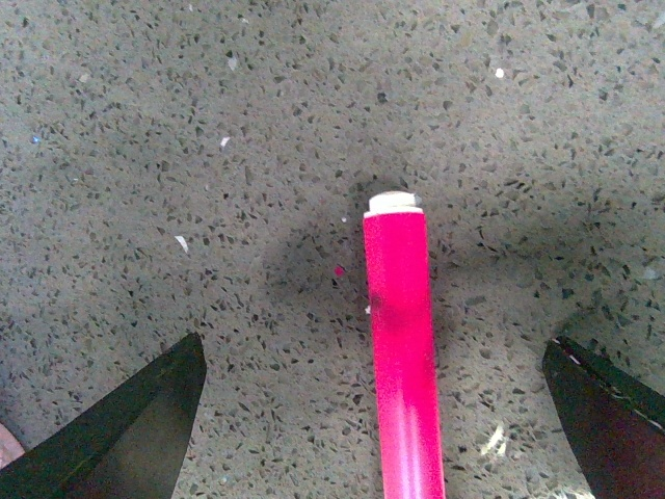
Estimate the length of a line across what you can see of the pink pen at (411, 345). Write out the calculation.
True span ≈ 1.4 cm
Edges: (374, 348), (433, 344)
Apparent span = √((433 - 374)² + (348 - 344)²) = 59 px
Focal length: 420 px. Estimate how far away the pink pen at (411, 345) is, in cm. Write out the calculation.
Depth = focal length × true span / apparent span = 420 × 1.4 / 59 = 10.0 cm
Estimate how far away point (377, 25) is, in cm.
11.3
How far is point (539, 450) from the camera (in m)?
0.103
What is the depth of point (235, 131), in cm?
12.4
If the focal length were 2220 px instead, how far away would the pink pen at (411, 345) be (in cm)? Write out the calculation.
Depth = focal length × true span / apparent span = 2220 × 1.4 / 59 = 52.7 cm
